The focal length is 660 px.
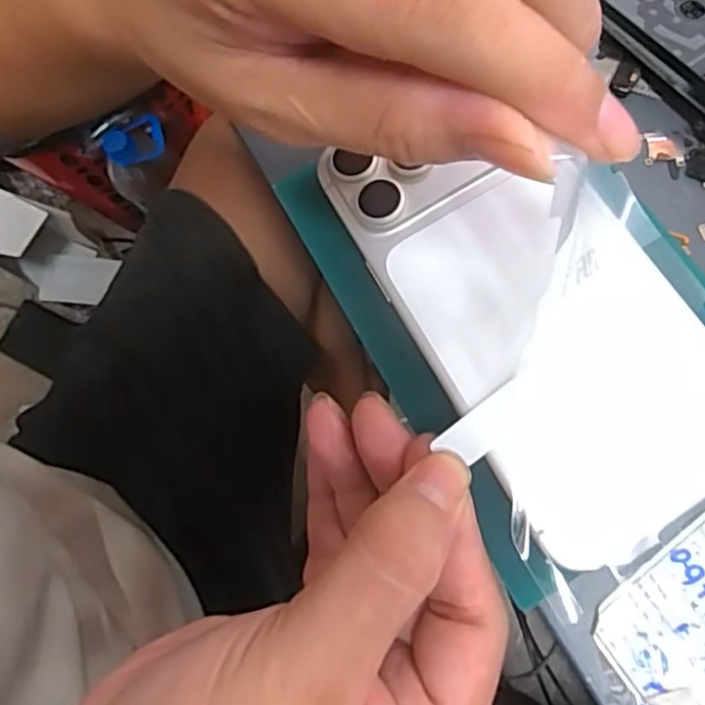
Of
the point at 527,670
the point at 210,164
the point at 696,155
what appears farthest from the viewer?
the point at 527,670

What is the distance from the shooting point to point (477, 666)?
0.184 m

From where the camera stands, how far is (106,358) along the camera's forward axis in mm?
518

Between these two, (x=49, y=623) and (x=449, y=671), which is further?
(x=49, y=623)

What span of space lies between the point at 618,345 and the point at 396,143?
0.101m

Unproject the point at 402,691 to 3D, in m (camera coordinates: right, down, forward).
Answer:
(0.015, 0.085, 0.186)

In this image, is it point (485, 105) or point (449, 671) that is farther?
point (449, 671)

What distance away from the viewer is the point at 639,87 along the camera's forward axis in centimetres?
23.7

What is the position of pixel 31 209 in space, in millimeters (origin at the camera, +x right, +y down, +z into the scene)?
(-447, -214, 1005)

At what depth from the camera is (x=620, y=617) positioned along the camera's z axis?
0.201 m

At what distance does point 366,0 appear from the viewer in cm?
11.0

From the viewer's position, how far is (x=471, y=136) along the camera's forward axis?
125mm

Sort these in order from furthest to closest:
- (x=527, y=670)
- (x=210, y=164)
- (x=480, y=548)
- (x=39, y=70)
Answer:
1. (x=527, y=670)
2. (x=210, y=164)
3. (x=39, y=70)
4. (x=480, y=548)

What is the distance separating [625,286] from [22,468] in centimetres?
31.7

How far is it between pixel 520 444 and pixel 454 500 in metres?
0.025

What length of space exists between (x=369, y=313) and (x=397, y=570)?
0.086 meters

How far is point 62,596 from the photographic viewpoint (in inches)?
12.54

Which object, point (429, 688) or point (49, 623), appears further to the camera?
point (49, 623)

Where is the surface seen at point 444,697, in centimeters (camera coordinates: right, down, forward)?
(2.5, 8.6, 18.2)

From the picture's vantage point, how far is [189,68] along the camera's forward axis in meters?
0.154

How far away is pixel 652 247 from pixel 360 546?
125 mm

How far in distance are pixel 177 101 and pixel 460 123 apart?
0.858m

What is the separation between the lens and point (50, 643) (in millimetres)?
307
